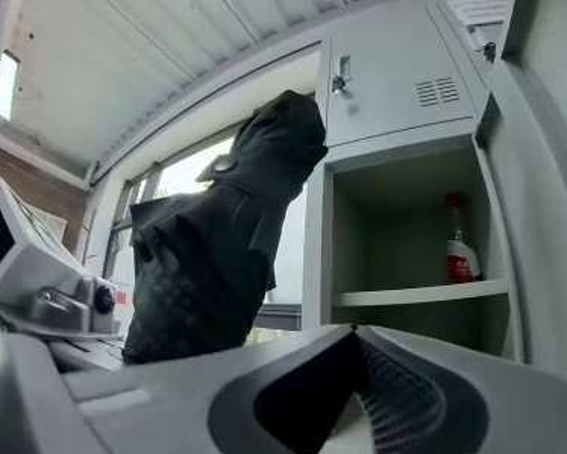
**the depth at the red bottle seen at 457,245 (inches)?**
~16.0 in

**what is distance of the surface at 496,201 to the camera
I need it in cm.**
~19.9 cm

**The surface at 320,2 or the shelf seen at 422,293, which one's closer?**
the shelf seen at 422,293

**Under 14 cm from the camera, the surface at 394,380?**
yes

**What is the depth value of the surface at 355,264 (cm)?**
~51.6 cm

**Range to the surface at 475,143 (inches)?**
~9.1 in

